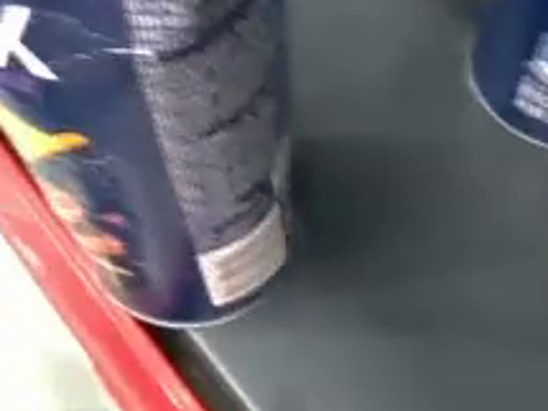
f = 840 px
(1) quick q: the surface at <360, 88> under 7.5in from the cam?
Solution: no
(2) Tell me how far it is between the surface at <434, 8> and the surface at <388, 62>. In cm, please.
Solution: 2.6cm
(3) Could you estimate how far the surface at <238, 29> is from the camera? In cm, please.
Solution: 13.9cm
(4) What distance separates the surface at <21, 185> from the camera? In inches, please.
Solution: 10.8in
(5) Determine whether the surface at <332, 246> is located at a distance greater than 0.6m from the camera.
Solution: no
